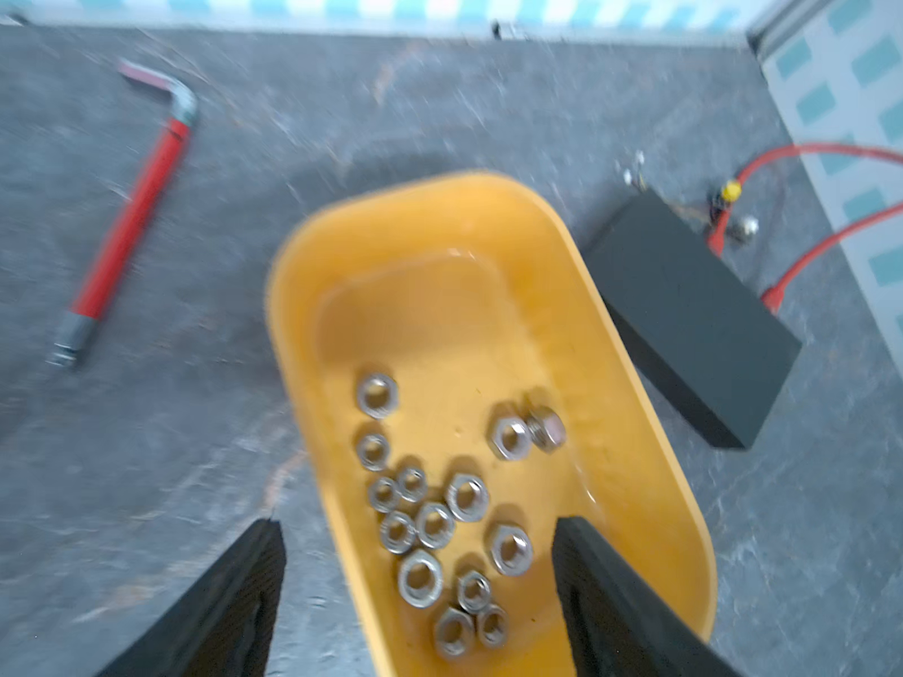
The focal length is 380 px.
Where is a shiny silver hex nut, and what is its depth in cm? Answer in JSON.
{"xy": [419, 567], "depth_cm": 21.1}
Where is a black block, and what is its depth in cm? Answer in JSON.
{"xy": [709, 344], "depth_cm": 26.5}
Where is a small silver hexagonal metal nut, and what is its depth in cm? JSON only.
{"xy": [509, 541], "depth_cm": 22.5}
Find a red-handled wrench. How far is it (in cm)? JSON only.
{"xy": [84, 313], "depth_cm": 20.6}
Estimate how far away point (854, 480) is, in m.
0.296
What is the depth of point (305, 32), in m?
0.293
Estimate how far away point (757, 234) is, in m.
0.339
